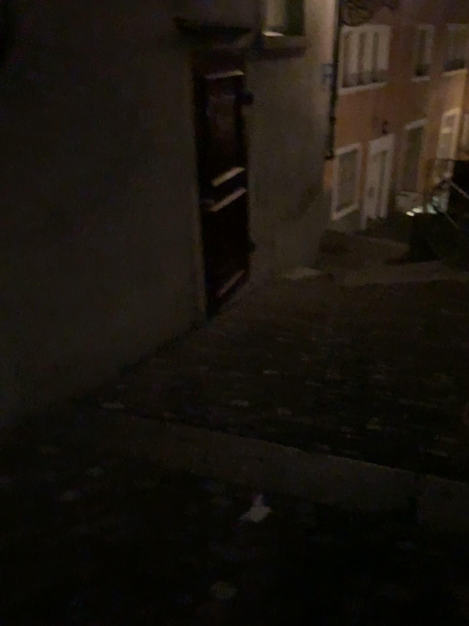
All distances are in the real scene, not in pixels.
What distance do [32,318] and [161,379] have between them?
3.17 ft

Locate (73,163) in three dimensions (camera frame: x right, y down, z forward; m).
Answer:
(-0.76, -0.68, 2.48)

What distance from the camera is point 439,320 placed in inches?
172

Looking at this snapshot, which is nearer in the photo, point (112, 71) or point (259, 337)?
point (112, 71)

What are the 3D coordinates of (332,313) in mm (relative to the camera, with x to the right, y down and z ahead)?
(880, 61, 4656)

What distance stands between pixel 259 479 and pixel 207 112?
2674mm

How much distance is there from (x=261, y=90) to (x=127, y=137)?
86.3 inches

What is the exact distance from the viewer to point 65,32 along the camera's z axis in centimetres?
231

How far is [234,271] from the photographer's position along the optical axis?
15.3ft

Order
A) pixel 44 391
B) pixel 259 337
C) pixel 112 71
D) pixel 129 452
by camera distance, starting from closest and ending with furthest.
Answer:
pixel 129 452 < pixel 44 391 < pixel 112 71 < pixel 259 337

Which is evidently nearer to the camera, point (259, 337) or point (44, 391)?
point (44, 391)

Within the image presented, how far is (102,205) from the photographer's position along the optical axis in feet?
9.03

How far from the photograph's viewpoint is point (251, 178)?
484 centimetres

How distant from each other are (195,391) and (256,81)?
291 cm

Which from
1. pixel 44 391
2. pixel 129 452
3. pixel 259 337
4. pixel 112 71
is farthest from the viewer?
pixel 259 337

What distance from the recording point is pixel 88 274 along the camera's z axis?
2.72 meters

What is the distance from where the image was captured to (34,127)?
2203 millimetres

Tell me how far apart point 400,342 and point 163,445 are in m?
2.25

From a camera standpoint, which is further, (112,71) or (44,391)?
(112,71)

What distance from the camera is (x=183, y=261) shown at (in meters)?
3.78

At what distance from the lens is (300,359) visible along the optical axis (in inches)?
139

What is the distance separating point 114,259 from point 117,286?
16 cm

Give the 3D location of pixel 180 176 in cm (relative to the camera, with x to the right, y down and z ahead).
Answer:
(-36, -88, 353)
